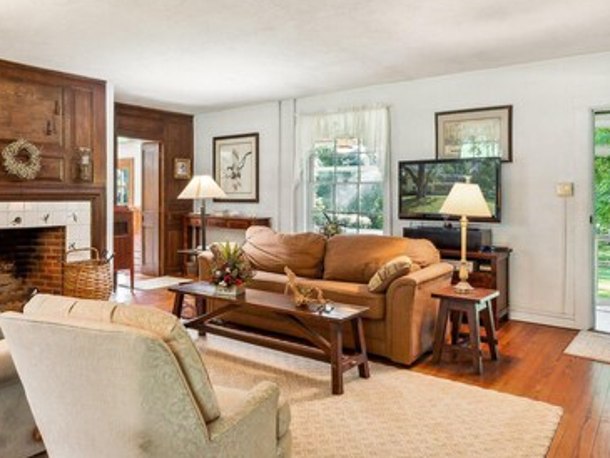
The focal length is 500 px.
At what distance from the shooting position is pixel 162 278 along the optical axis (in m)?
7.18

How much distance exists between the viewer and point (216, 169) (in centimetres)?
740

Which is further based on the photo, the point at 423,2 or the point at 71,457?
the point at 423,2

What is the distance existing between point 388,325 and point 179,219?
4563 mm

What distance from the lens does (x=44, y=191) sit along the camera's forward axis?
4.72 meters

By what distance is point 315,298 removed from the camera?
3.62 metres

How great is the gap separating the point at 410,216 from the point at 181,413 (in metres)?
4.60

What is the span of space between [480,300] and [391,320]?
0.61 meters

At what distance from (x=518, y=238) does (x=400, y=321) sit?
2.19 m

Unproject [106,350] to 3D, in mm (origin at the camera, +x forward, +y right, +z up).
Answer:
(1271, -525, -317)

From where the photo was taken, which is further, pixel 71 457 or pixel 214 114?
pixel 214 114

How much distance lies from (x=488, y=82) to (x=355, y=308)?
122 inches

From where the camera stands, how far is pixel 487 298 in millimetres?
3650

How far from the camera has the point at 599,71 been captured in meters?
4.77

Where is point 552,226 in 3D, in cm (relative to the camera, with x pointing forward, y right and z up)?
(508, 232, 4)

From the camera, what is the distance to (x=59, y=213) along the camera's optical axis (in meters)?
4.90

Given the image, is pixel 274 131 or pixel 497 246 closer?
pixel 497 246

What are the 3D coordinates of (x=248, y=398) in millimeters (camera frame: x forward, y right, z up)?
(1665, -195, -557)

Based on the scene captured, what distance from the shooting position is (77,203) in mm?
5080

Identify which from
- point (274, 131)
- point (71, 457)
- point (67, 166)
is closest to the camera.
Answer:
point (71, 457)

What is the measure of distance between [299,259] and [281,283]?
1.41 ft

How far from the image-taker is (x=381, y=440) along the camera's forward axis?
8.68ft

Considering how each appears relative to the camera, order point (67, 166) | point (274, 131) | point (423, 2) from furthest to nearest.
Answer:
1. point (274, 131)
2. point (67, 166)
3. point (423, 2)
